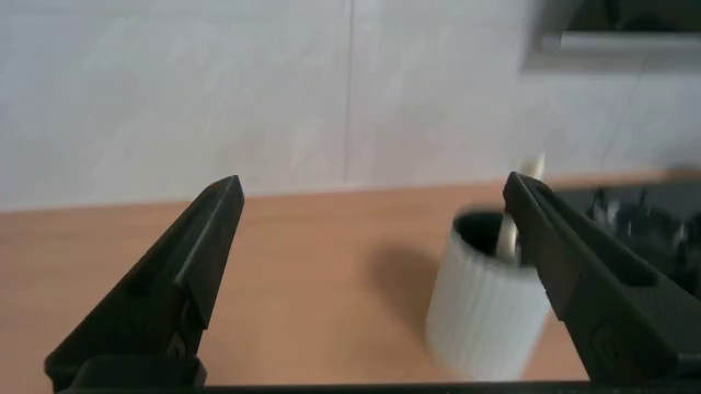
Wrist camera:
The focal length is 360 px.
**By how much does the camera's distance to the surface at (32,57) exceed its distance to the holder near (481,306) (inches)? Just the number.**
9.4

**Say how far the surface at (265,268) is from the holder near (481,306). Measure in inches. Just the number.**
15.0

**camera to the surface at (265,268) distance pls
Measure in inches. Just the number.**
25.5

